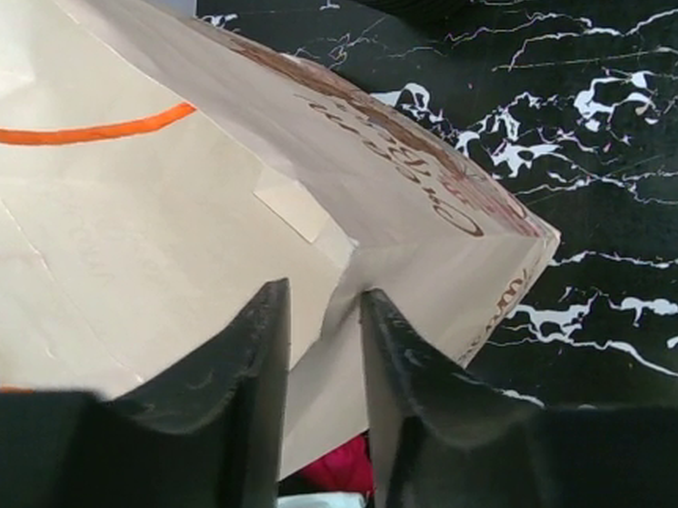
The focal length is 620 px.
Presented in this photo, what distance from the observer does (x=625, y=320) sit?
0.354 metres

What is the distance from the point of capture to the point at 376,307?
127 millimetres

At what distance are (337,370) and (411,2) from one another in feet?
0.826

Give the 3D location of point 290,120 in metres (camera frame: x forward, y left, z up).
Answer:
(0.187, 0.015, 0.041)

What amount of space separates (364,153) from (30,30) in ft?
0.492

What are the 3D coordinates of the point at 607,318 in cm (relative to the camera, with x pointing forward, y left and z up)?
(35.8, -15.6, -3.7)

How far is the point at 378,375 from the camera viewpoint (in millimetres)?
105

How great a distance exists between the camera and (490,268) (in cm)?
24.1

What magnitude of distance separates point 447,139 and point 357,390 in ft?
0.815

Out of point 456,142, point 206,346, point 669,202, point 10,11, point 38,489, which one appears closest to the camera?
point 38,489

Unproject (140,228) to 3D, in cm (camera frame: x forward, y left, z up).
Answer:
(31.0, 10.0, 1.3)

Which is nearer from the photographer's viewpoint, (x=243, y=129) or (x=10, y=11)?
(x=243, y=129)

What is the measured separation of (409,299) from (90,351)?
0.428 feet

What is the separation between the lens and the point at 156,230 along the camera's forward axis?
317 millimetres

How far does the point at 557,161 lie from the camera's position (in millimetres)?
366

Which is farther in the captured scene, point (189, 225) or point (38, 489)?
point (189, 225)

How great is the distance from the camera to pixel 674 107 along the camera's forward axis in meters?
0.333

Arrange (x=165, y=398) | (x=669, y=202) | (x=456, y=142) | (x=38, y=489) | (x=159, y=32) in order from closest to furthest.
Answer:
(x=38, y=489), (x=165, y=398), (x=159, y=32), (x=669, y=202), (x=456, y=142)

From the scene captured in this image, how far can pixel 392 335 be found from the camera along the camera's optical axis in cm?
10.9

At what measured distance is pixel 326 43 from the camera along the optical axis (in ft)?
1.441

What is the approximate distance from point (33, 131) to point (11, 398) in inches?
9.80

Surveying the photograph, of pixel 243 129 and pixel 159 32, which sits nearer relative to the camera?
pixel 243 129

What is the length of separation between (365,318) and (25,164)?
0.211m
